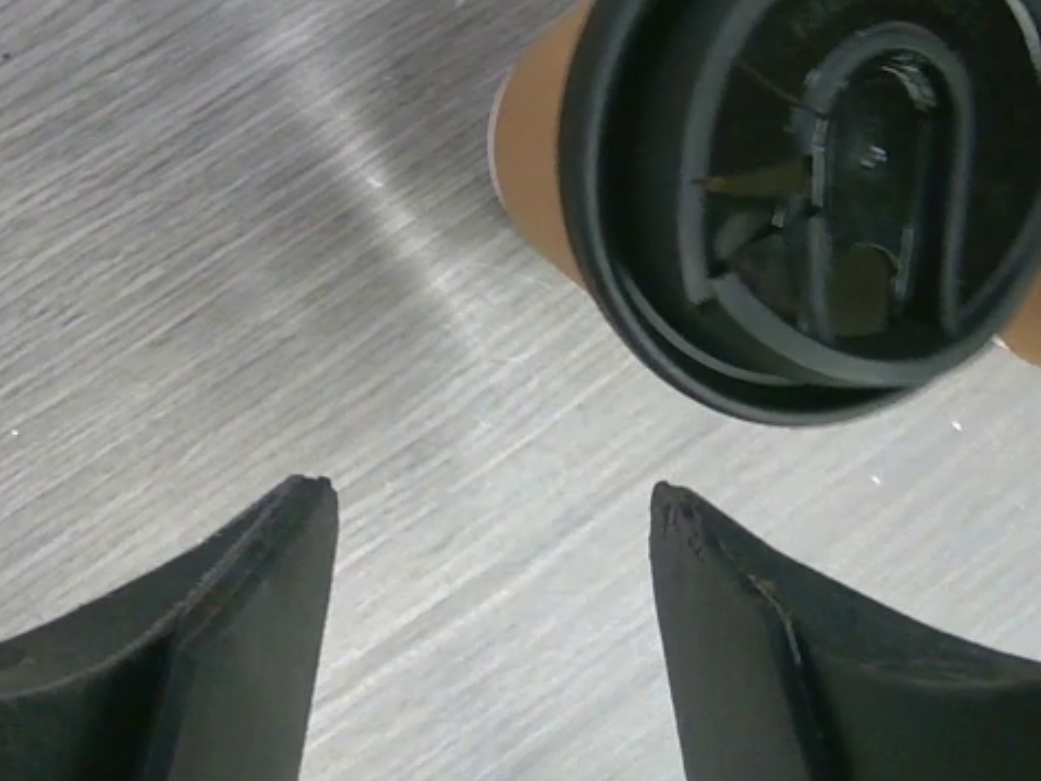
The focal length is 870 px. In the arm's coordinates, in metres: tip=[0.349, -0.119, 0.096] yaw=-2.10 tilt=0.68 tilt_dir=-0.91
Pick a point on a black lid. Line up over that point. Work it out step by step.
Black lid: at (819, 115)
Spot straight below the gripper: (402, 384)
Offset right in the picture ≈ 0.041 m
Offset up in the picture ≈ 0.062 m
Picture right, in the arm's axes = (cos(yaw), sin(yaw)) = (cos(-2.10), sin(-2.10)) = (-0.505, -0.863)
Picture up, in the arm's axes = (-sin(yaw), cos(yaw)) = (0.863, -0.505)
Move = offset right × picture right + offset up × picture up = 0.041 × (-0.505, -0.863) + 0.062 × (0.863, -0.505) = (0.033, -0.067) m
Target = tip + move = (0.349, -0.119) + (0.033, -0.067) = (0.382, -0.186) m
Length of the move = √(0.033² + (-0.067)²) = 0.075 m
Lined up already (within 0.02 m)? 0.075 ≥ 0.02, so no
